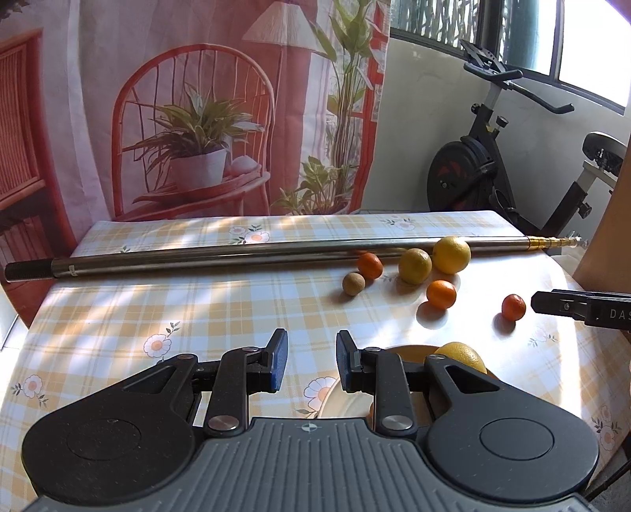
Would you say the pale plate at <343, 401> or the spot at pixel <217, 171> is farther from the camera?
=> The farther one is the spot at pixel <217, 171>.
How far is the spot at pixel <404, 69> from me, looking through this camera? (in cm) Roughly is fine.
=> 118 centimeters, roughly.
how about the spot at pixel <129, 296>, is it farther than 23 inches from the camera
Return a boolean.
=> false
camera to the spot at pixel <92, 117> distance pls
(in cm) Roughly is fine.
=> The camera is 38 centimeters from the spot at pixel <92, 117>.
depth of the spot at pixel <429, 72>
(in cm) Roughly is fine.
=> Roughly 120 centimeters from the viewpoint.
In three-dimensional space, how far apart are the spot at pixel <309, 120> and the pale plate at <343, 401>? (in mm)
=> Around 773 millimeters, point to point.
